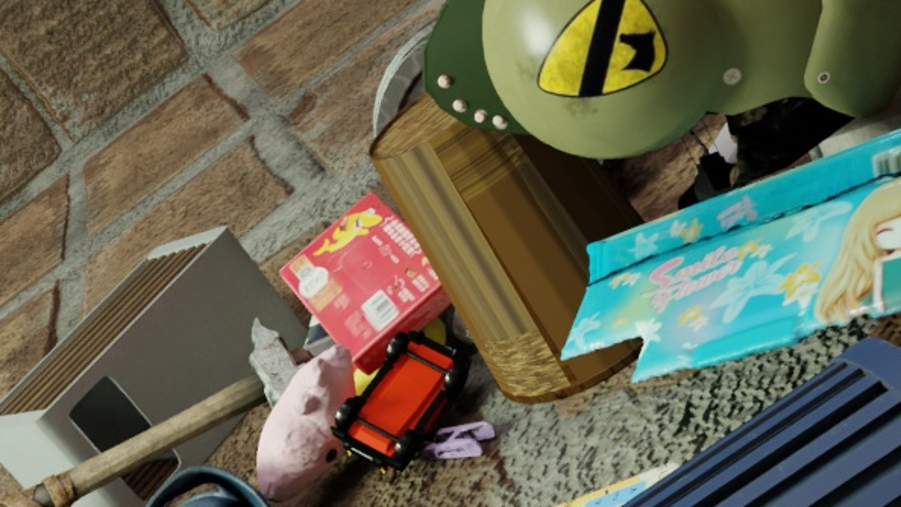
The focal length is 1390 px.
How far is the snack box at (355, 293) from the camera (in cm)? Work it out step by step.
Edge pixels: (332, 223), (423, 329)
Real size ~ 9.4 cm
Apparent size = sqrt((423 - 332)**2 + (329 - 223)**2) = 140 px
Distance from the camera = focal length * real size / apparent size = 1390 * 9.4 / 140 = 93.3 cm
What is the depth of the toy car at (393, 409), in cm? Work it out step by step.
Edge pixels: (456, 343), (369, 460)
Real size ~ 8.9 cm
Apparent size = sqrt((456 - 369)**2 + (460 - 343)**2) = 146 px
Distance from the camera = focal length * real size / apparent size = 1390 * 8.9 / 146 = 84.7 cm
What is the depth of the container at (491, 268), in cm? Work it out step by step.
Edge pixels: (426, 97), (591, 387)
Real size ~ 19.5 cm
Apparent size = sqrt((591 - 426)**2 + (387 - 97)**2) = 334 px
Distance from the camera = focal length * real size / apparent size = 1390 * 19.5 / 334 = 81.2 cm
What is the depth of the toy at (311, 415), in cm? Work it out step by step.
Edge pixels: (348, 349), (271, 503)
Real size ~ 10.7 cm
Apparent size = sqrt((348 - 271)**2 + (503 - 349)**2) = 172 px
Distance from the camera = focal length * real size / apparent size = 1390 * 10.7 / 172 = 86.5 cm
